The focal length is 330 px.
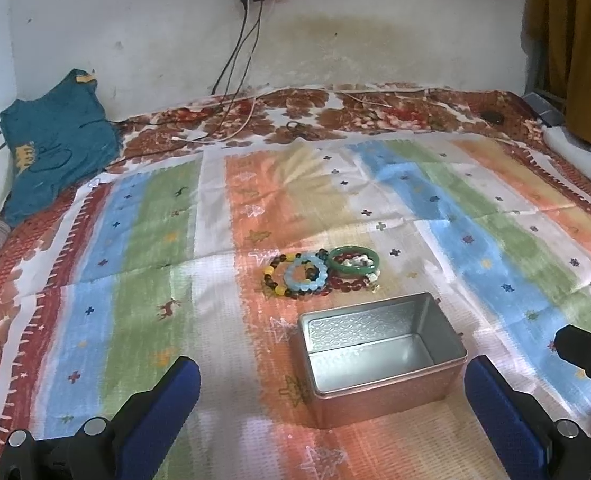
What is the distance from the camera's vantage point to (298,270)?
0.450m

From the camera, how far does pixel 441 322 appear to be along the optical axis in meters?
0.288

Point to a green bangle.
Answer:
[354,260]

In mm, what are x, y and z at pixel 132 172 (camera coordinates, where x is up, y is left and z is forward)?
(179, 423, 755)

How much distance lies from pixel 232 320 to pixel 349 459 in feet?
0.677

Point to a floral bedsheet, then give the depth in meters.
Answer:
[380,106], 1.000 meters

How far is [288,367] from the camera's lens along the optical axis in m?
0.322

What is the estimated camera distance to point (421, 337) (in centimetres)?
32.9

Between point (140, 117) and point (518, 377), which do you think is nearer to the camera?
point (518, 377)

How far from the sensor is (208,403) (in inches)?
11.09

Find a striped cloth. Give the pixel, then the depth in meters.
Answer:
[147, 291], 0.414 meters

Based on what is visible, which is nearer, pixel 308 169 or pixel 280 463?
pixel 280 463

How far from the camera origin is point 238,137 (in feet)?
2.850

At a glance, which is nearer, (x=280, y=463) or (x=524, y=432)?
(x=524, y=432)

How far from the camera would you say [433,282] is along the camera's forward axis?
1.313ft

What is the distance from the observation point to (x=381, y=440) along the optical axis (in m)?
0.244

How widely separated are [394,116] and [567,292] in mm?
781

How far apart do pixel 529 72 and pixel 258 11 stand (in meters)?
1.198

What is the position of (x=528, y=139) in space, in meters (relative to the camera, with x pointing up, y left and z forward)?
(0.390, -0.826, 0.920)

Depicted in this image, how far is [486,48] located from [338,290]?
128.2cm
